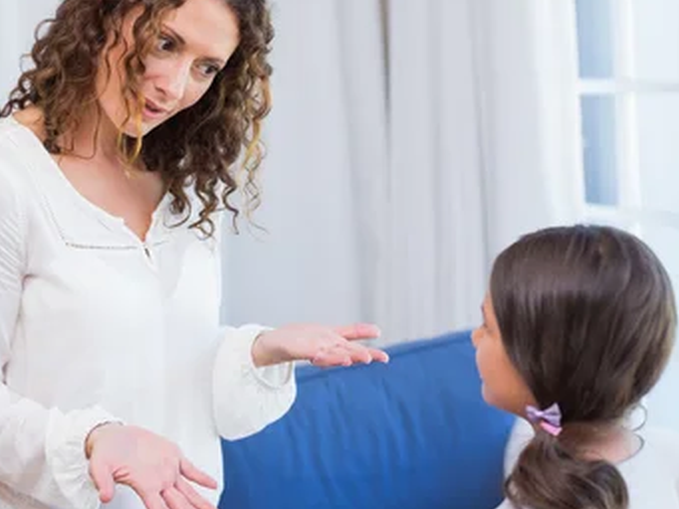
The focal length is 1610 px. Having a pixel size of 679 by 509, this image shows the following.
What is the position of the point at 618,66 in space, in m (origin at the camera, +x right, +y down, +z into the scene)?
(0.61, -0.41, 3.55)

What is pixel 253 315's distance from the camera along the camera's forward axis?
3936 millimetres

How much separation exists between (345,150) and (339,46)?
256 mm

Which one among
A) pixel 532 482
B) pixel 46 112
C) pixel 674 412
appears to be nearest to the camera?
pixel 532 482

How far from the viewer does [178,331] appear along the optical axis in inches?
73.9

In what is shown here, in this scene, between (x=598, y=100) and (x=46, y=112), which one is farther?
(x=598, y=100)

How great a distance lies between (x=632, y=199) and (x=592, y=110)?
268mm

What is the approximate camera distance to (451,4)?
3.70 metres

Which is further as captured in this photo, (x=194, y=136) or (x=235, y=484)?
(x=235, y=484)

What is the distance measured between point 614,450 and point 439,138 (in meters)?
2.18

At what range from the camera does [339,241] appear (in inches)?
157

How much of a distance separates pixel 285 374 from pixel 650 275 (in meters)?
0.53

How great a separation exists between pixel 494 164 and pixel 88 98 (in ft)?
6.15

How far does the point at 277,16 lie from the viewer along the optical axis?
153 inches

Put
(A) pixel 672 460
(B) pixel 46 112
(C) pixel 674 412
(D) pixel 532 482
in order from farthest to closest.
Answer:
(C) pixel 674 412 → (A) pixel 672 460 → (B) pixel 46 112 → (D) pixel 532 482

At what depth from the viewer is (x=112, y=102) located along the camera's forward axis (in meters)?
1.86

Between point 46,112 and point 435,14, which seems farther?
point 435,14

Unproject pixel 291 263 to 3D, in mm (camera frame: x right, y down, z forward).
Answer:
(-118, 22, 3958)

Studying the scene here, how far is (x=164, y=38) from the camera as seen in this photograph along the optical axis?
1864mm

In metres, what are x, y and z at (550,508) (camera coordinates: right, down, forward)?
(0.21, 0.25, 1.58)

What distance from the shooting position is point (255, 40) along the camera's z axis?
2.00 m

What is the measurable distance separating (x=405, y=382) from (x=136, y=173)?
139 cm

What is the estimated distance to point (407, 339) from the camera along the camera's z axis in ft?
12.9
